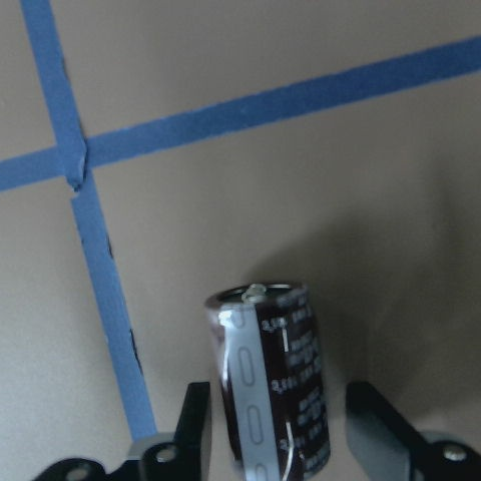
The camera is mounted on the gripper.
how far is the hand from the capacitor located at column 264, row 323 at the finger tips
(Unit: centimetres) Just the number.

5.6

